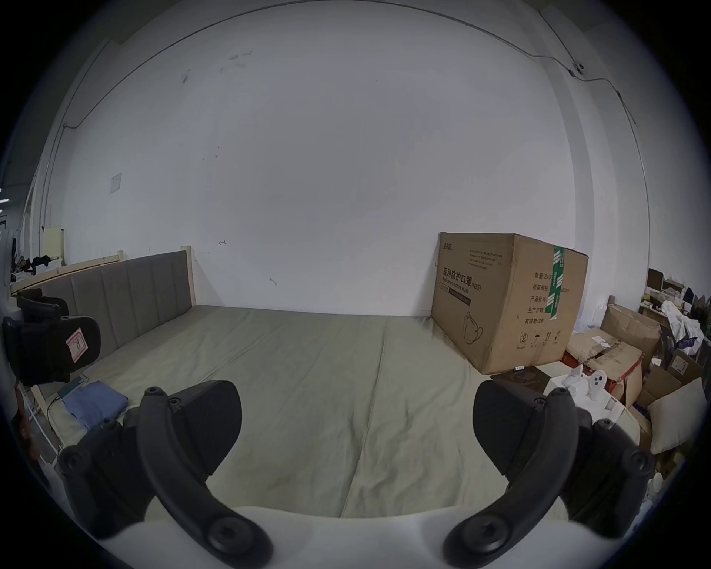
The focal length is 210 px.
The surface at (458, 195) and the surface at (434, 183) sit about 0.158 m from each other.
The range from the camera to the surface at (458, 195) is 1.038 m.
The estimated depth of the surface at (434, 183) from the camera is 1.026 m.
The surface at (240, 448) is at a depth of 0.310 m.
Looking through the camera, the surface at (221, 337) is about 0.756 m away.
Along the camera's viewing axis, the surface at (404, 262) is 1.131 m out.
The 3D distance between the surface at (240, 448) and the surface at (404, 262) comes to 1.072 m.
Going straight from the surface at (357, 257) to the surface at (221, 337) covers 0.773 m.
